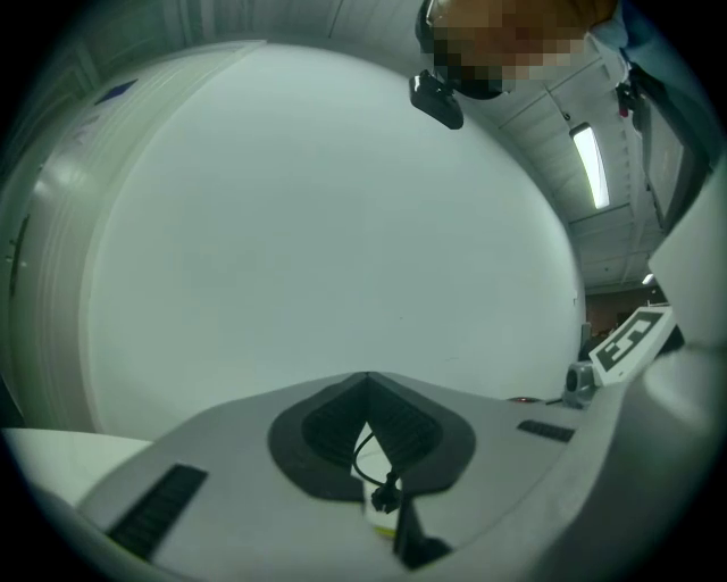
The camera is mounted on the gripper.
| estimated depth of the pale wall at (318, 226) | 256 mm |
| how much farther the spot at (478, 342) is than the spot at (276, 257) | 151 mm |
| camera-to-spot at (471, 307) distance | 378 mm |
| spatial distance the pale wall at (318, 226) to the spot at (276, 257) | 81 mm |
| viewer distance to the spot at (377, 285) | 289 mm |
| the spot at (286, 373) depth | 224 mm |
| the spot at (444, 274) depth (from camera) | 350 mm |
